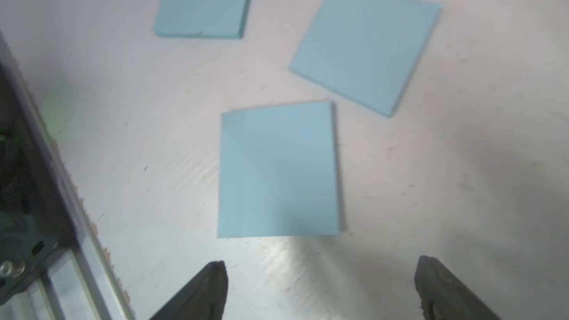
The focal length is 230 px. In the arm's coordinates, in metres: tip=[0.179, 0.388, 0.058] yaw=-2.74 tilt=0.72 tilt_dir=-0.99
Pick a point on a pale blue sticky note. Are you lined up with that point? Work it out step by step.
Pale blue sticky note: at (279, 185)
Going straight down, the gripper lands at: (319, 244)
Offset right in the image ≈ -0.024 m
Offset up in the image ≈ 0.032 m
Image right, in the arm's axes = (cos(yaw), sin(yaw)) = (cos(-2.74), sin(-2.74)) = (-0.920, -0.391)
Image up, in the arm's axes = (-sin(yaw), cos(yaw)) = (0.391, -0.920)
Move = offset right · image right + offset up · image up = -0.024 · (-0.920, -0.391) + 0.032 · (0.391, -0.920) = (0.035, -0.020) m
Goal = tip + move = (0.179, 0.388) + (0.035, -0.020) = (0.214, 0.368) m
Length of the move = √(0.035² + (-0.020)²) = 0.040 m
Lined up (within 0.02 m)? 0.040 ≥ 0.02, so no
